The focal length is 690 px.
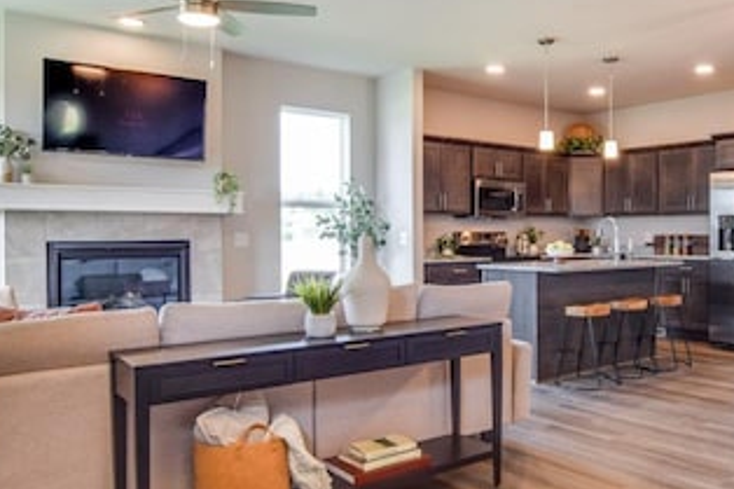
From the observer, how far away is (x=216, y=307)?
3030 millimetres

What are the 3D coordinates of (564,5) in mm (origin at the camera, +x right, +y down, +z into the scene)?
(1473, -1776, 4960)

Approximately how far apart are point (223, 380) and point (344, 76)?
5492 mm

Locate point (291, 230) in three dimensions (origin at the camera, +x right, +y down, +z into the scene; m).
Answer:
(-0.73, -0.15, 7.45)

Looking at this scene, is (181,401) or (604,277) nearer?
(181,401)

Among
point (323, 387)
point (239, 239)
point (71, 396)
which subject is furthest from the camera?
point (239, 239)

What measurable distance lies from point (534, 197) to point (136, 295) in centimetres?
476

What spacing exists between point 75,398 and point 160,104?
415cm

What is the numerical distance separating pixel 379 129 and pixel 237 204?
6.10ft

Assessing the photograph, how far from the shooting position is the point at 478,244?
8.24 m

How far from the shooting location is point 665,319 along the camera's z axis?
739 centimetres

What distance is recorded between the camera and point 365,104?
7.78 meters

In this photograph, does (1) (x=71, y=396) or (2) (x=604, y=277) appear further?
(2) (x=604, y=277)

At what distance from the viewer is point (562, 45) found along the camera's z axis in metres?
6.07

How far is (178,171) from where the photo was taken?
263 inches

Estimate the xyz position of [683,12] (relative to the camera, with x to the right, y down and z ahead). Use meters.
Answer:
(2.42, -1.78, 4.94)

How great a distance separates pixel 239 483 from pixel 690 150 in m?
6.93

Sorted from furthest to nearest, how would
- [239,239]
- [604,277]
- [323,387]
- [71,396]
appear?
[239,239]
[604,277]
[323,387]
[71,396]

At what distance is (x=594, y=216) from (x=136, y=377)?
25.2 ft

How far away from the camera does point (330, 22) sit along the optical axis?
5702 millimetres

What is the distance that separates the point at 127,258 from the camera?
6.38 meters

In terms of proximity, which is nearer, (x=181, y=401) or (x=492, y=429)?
(x=181, y=401)

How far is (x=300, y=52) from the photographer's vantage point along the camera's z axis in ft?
22.3
